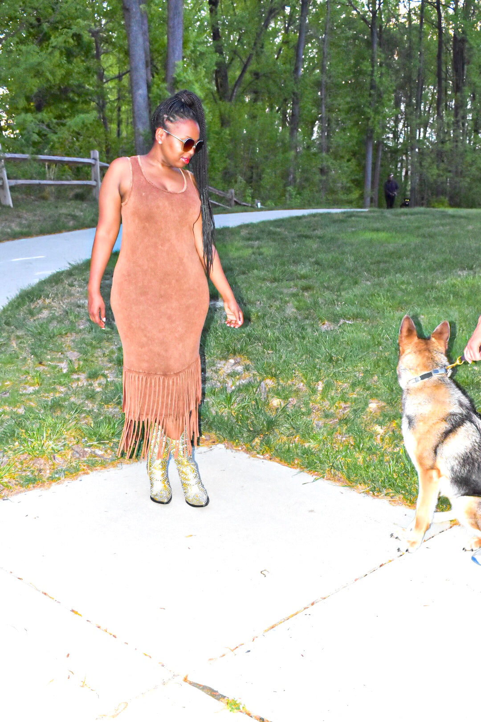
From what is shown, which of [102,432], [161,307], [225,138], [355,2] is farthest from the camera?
[355,2]

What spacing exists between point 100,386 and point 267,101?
37.5 m

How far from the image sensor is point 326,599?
112 inches

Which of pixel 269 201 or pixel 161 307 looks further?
pixel 269 201

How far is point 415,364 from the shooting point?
374cm

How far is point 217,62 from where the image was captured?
32469mm

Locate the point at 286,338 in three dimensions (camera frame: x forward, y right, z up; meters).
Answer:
(6.52, 0.46, 0.22)

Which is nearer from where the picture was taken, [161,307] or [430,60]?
[161,307]

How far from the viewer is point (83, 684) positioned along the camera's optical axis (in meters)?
2.31

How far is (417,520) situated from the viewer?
3322 millimetres

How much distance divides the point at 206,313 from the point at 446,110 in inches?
1826

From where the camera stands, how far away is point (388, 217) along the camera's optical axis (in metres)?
18.1

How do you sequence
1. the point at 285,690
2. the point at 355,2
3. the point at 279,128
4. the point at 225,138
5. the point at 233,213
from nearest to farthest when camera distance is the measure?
the point at 285,690, the point at 233,213, the point at 225,138, the point at 279,128, the point at 355,2

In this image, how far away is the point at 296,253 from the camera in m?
10.8

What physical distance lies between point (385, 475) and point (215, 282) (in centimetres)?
164

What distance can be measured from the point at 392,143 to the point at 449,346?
45907 millimetres

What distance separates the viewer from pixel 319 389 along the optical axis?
18.1 feet

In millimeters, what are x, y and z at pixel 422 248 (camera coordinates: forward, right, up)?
(11672, 3285, 2018)

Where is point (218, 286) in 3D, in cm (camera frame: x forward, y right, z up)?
(386, -13, 44)

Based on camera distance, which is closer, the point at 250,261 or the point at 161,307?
the point at 161,307

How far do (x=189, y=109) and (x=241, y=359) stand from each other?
3074 mm

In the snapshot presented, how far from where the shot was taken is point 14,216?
14.0m

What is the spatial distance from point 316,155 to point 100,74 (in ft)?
40.9
